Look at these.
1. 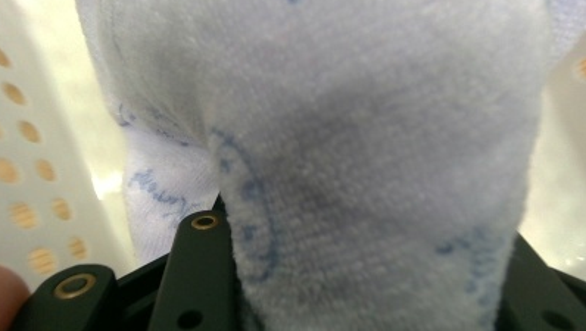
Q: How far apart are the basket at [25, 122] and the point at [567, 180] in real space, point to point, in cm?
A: 21.7 centimetres
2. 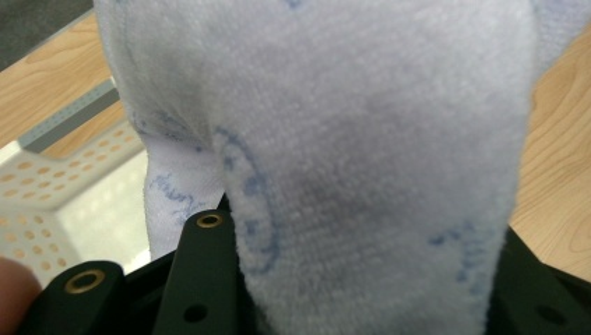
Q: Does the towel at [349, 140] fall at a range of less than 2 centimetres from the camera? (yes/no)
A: no
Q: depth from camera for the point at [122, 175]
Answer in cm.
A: 29.3 centimetres
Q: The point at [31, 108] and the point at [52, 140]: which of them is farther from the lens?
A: the point at [31, 108]
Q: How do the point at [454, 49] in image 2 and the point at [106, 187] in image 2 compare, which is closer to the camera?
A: the point at [454, 49] in image 2
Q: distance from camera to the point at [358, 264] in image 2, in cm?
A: 5.3 centimetres
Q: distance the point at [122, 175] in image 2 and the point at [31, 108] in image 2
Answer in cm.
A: 12.3 centimetres
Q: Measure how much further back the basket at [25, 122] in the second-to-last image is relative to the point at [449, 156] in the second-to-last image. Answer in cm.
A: 6.7 centimetres
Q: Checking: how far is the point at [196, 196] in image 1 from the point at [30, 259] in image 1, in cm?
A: 5.3 centimetres
